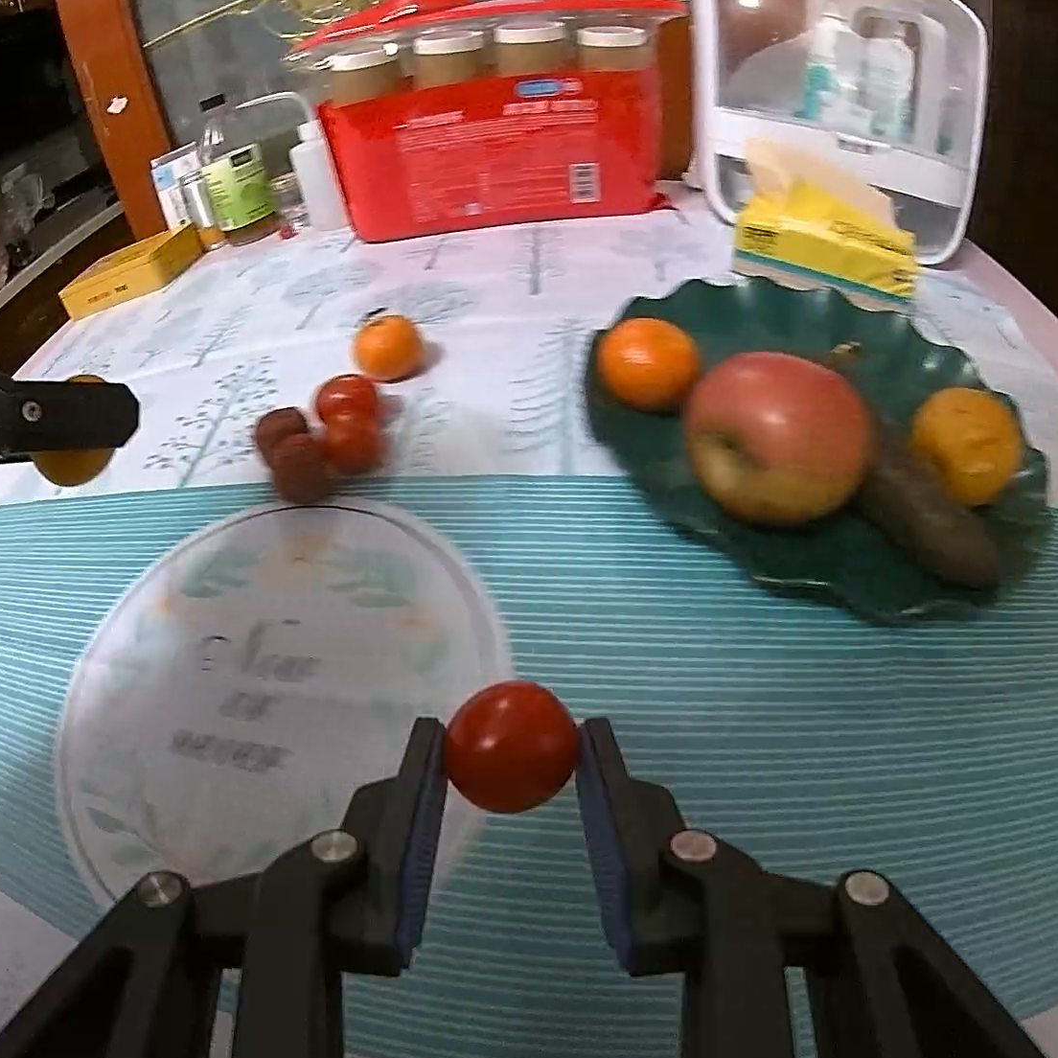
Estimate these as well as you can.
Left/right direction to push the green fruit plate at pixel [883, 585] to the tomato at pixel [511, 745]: left.
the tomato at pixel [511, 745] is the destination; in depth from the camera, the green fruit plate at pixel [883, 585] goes closer
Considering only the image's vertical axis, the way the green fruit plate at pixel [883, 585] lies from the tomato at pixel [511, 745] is up.
